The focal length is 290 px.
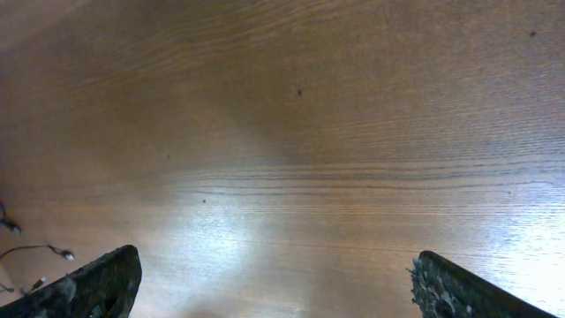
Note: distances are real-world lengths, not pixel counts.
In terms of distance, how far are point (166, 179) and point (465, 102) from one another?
36.8 cm

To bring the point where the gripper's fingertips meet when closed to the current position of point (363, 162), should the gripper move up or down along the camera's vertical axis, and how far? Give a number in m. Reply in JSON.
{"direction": "up", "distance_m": 0.031}

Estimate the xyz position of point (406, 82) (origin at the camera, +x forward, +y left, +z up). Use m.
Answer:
(0.249, -0.111, 0.066)

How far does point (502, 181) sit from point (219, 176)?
0.972 ft

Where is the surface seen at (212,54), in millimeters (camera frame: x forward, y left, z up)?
(315, 75, 114)

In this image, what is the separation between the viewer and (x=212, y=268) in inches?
17.02

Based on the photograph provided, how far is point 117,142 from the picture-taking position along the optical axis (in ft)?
1.386

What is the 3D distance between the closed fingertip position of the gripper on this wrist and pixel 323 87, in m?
0.216

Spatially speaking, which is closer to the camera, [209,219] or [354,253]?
[354,253]

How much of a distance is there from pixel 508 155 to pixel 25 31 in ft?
2.059

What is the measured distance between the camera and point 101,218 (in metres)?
0.506

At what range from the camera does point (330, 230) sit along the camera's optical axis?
32.8cm

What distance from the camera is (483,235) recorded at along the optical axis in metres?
0.265

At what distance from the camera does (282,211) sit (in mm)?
347

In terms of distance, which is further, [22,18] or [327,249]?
[22,18]

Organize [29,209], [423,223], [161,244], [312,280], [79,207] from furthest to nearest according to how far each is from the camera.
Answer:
[29,209]
[79,207]
[161,244]
[312,280]
[423,223]

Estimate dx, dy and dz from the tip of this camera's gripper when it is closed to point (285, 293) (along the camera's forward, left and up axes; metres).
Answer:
(0.295, -0.008, -0.150)

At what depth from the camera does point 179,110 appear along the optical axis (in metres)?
0.358

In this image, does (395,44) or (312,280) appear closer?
(395,44)

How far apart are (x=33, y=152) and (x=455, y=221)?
2.217 ft

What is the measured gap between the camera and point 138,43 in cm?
34.9

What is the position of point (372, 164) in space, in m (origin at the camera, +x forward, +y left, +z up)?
(0.285, -0.092, -0.006)

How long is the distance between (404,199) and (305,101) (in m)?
0.139

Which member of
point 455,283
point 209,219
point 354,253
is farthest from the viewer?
point 209,219

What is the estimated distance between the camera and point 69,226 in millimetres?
560

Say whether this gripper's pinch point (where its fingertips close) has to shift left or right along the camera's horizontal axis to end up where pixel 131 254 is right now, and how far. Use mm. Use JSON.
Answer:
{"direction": "left", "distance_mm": 46}

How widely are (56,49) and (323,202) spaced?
0.433 m
